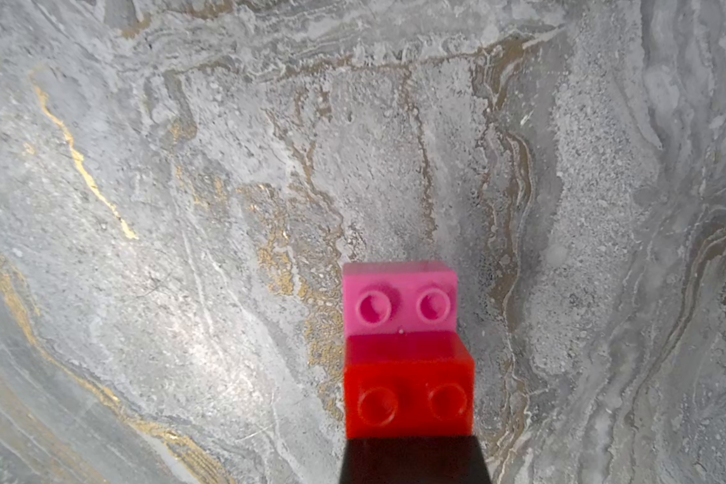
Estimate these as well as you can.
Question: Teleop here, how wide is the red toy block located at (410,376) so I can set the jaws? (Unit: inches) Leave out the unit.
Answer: 1.2

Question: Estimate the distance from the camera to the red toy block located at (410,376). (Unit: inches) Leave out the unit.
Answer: 3.9

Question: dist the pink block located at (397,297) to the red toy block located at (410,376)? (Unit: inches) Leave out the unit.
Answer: 0.8

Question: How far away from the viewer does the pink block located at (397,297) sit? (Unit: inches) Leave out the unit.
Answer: 4.3

